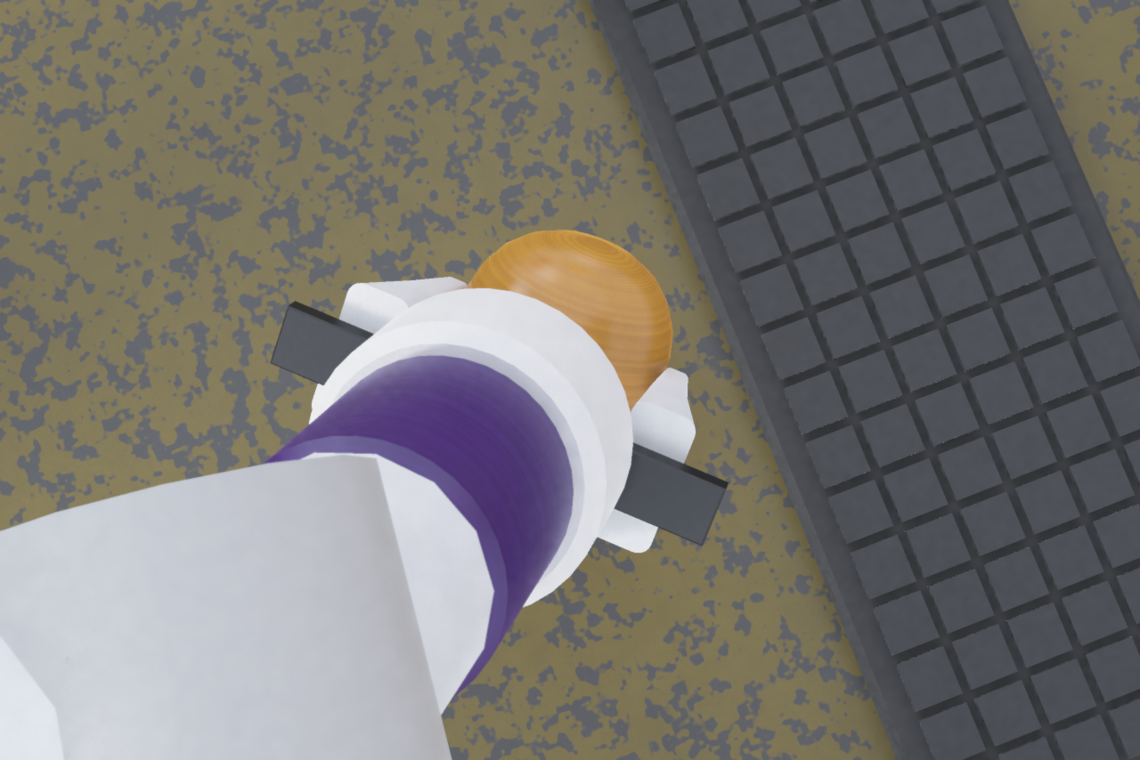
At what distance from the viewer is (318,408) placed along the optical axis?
44.6 cm

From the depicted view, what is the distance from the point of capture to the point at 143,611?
0.282 meters

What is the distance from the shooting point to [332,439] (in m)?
0.375

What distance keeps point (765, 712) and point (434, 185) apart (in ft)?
0.679

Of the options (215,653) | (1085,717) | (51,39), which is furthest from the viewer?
(51,39)

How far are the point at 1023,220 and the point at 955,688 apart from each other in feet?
0.507

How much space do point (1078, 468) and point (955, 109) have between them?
12.4 centimetres

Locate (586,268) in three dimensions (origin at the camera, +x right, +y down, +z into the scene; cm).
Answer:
(0.4, -3.0, 52.1)

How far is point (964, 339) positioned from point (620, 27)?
0.154 metres

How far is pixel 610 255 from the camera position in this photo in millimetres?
530

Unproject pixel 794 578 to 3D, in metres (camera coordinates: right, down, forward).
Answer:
(0.074, 0.065, 0.633)

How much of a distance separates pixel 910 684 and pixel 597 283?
18.4 centimetres

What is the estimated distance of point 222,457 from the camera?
640 mm

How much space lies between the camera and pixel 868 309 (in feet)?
2.072

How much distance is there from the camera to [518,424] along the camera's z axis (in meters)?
0.412

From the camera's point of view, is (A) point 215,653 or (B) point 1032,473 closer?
(A) point 215,653

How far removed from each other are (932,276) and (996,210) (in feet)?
0.100

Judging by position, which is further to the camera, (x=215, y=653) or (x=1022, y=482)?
(x=1022, y=482)

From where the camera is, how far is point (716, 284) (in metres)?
0.633

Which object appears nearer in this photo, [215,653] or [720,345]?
[215,653]

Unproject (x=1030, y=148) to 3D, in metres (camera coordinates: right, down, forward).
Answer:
(0.152, -0.076, 0.636)

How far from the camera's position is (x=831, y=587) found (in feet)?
2.038

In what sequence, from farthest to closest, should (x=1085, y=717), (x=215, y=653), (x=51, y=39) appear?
1. (x=51, y=39)
2. (x=1085, y=717)
3. (x=215, y=653)
